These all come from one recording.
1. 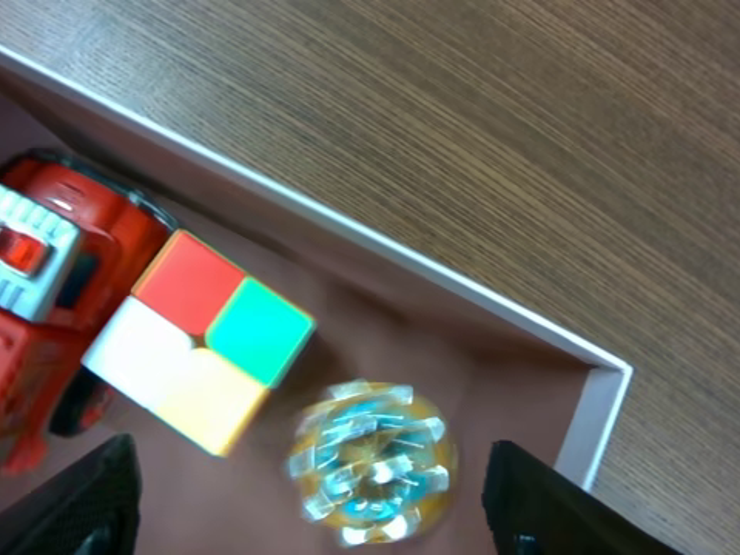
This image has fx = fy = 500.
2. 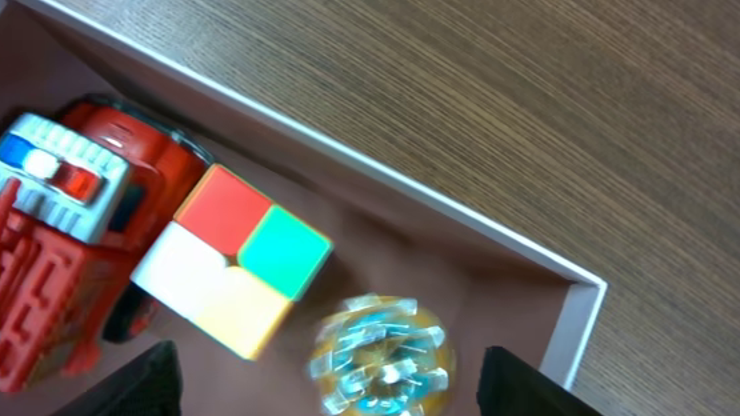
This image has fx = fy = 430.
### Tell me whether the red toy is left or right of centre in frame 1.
left

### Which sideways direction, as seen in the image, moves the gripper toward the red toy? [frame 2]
left

